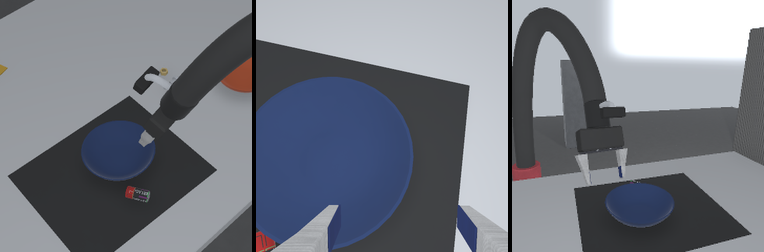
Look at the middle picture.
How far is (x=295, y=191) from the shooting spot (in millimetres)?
224

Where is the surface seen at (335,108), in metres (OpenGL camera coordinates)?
(-0.056, 0.021, -0.253)

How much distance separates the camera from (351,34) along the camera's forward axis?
31.0cm

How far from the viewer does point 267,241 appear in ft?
0.643

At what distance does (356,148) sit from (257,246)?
0.425ft

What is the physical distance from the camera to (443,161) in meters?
0.247

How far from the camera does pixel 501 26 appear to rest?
0.325 m

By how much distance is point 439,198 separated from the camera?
0.232 metres

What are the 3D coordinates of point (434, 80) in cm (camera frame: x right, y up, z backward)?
(7.1, 6.2, -28.6)

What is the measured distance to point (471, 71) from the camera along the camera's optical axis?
0.294m

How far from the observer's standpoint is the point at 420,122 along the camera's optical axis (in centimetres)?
26.4

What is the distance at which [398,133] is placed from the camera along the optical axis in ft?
0.742

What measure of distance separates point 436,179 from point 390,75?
0.483 ft

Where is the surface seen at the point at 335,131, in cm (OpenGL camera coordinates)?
(-5.6, -0.7, -25.2)
